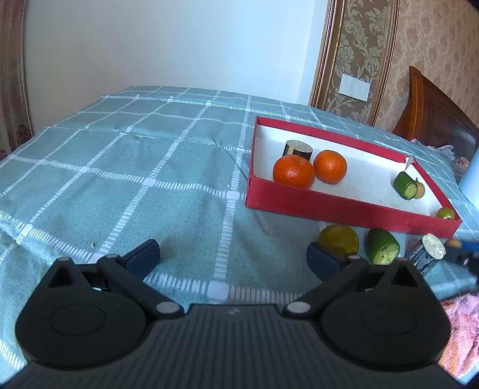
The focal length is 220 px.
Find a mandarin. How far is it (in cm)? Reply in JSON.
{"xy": [293, 171], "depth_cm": 21.3}
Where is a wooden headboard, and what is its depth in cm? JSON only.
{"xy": [418, 120], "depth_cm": 83.4}
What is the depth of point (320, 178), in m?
0.257
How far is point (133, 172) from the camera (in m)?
0.228
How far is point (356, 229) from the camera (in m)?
0.199
